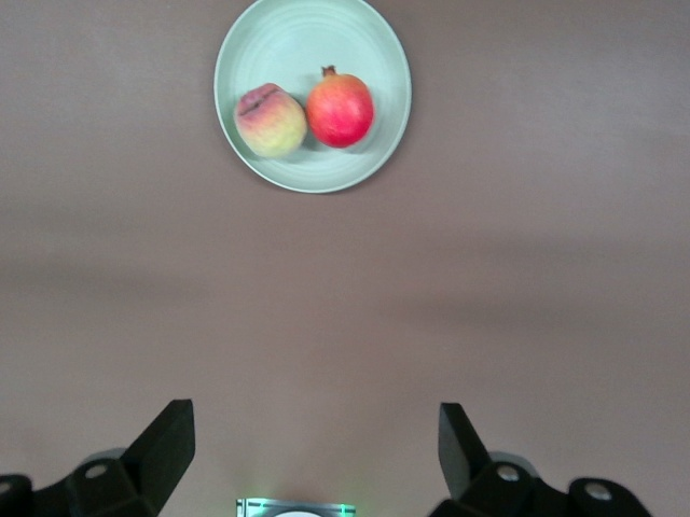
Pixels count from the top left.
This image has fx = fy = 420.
In the plane normal to the approach direction, the tool must move to align with the red fruit at pixel (x=339, y=102) by 4 mm to the right and 192 mm up.
In the wrist camera view, aligning the jaws with the peach-coloured fruit at pixel (x=270, y=117) takes a move of 68 mm to the left and 176 mm up.
Along where the gripper points, the separation between its tips and the red fruit at pixel (x=339, y=102) is 298 mm.
From the lens, the peach-coloured fruit at pixel (x=270, y=117) is about 435 mm away.
